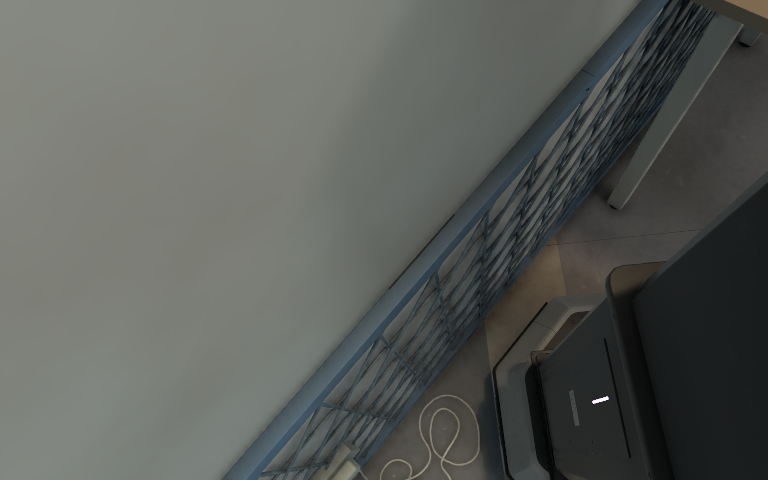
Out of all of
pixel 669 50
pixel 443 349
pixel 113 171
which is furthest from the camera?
pixel 443 349

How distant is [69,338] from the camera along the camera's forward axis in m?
0.250

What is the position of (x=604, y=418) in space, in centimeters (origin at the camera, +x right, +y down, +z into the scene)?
(23.9, 19.4, 55.5)

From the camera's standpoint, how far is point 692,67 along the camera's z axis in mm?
858

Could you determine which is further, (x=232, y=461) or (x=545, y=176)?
(x=545, y=176)

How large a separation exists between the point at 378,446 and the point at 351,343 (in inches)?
28.84

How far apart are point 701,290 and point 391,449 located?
3.412ft

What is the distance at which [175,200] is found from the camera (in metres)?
0.249

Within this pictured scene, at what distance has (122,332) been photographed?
0.278m

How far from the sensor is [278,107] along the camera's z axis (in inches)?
10.43

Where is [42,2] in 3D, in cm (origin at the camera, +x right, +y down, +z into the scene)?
(-10.4, -7.2, 15.5)

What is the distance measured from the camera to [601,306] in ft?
1.728

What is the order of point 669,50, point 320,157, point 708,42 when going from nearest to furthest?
point 320,157, point 708,42, point 669,50

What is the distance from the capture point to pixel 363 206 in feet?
1.358

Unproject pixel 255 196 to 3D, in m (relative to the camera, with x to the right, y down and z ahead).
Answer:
(-0.074, -0.025, 0.296)

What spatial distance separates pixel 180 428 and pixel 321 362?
194 millimetres

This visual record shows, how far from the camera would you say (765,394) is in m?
0.280

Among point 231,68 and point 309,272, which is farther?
point 309,272

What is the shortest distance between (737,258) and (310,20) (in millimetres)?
269

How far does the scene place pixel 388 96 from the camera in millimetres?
341

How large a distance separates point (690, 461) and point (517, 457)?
669 mm

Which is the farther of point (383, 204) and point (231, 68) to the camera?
point (383, 204)

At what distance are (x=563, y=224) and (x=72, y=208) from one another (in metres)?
1.318
